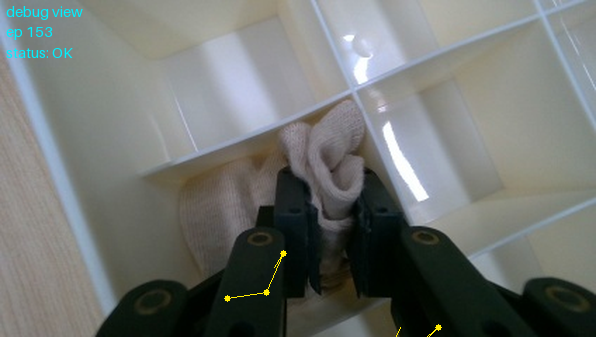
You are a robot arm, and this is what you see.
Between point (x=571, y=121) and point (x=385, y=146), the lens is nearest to point (x=571, y=121).
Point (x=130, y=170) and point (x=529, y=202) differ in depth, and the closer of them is point (x=130, y=170).
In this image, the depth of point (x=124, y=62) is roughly 10.4cm.
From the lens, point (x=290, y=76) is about 13.6cm away.
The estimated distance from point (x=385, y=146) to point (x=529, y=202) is 5.6cm.
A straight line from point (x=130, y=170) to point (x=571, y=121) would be 13.0cm long.
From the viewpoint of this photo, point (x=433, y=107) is 13.8cm away.
